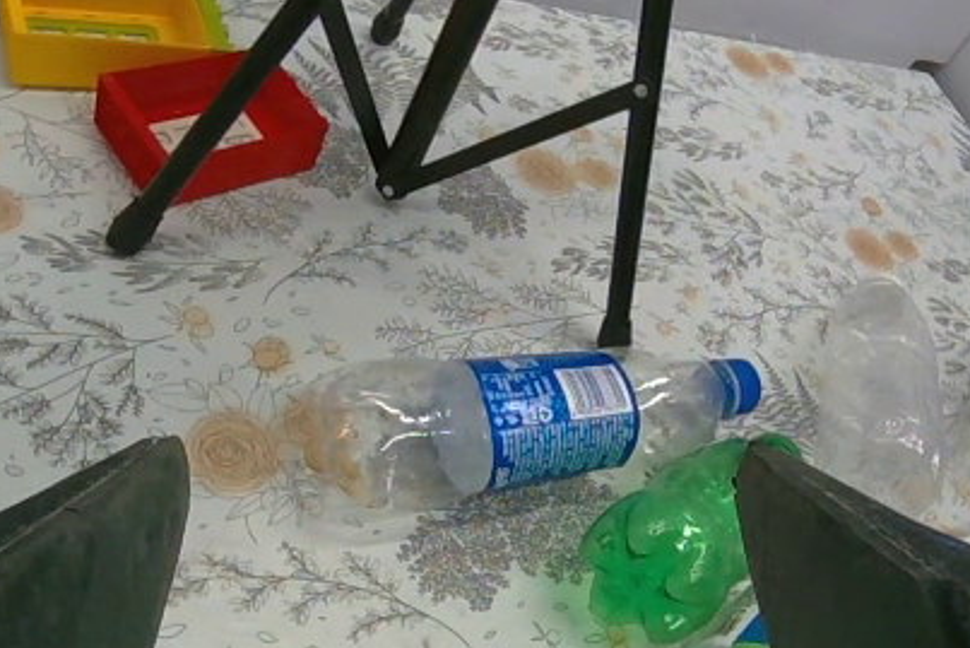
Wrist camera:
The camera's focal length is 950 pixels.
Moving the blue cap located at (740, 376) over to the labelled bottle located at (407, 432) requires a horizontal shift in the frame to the left.
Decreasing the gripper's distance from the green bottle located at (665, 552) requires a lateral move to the right.
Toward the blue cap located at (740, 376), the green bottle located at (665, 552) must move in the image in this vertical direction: up.
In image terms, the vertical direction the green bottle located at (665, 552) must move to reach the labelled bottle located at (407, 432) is up.
